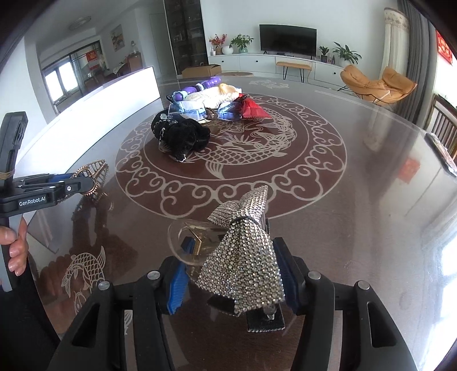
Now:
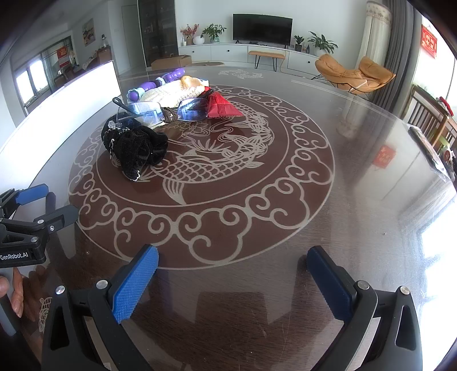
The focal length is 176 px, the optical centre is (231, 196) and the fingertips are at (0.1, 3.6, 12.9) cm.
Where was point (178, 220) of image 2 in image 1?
[218, 189]
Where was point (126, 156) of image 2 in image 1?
[176, 141]
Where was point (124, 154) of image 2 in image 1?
[175, 139]
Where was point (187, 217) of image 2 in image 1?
[225, 187]
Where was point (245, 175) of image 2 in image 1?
[272, 161]
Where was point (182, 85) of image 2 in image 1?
[220, 91]
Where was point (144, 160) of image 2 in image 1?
[191, 145]
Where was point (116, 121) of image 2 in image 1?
[167, 114]
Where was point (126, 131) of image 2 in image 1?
[175, 123]
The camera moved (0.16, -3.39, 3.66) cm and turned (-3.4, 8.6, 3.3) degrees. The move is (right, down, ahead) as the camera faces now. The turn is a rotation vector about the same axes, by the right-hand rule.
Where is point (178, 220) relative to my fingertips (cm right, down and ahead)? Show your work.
In image 1: (218, 189)
Lens distortion: small
Corrected for the turn = (218, 189) rotated by (3.4, -8.6, -3.3) degrees = (190, 180)
Parallax in y = 180 - 220 = -40 px
Pixels from centre = 180 - 196 = -16 px
Depth = (focal length * move down - pixels from centre * move ahead) / parallax = (176 * (-3.39) - (-16) * 3.66) / (-40) = (-596.64 - (-58.56)) / (-40) = -538.08 / (-40) = 13.5 cm
Right of the camera: about -4.2 cm
Down from the camera: about 1.9 cm
From the fingertips = (right, down, depth) - fingertips = (-4.2, 1.9, 13.5) - (0.1, 3.6, 12.9) = (-4.3, -1.7, 0.6) cm
Between the fingers? maybe
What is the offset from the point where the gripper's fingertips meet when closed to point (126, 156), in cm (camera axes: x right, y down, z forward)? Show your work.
In image 1: (176, 141)
Lens distortion: significant, but it mostly cancels in the depth
Corrected for the turn = (176, 141) rotated by (3.4, -8.6, -3.3) degrees = (140, 130)
Parallax in y = 130 - 156 = -26 px
Pixels from centre = 130 - 196 = -66 px
Depth = (focal length * move down - pixels from centre * move ahead) / parallax = (176 * (-3.39) - (-66) * 3.66) / (-26) = (-596.64 - (-241.56)) / (-26) = -355.08 / (-26) = 13.7 cm
Right of the camera: about -9.6 cm
Down from the camera: about -3.6 cm
From the fingertips = (right, down, depth) - fingertips = (-9.6, -3.6, 13.7) - (0.1, 3.6, 12.9) = (-9.7, -7.2, 0.8) cm
Between the fingers? no
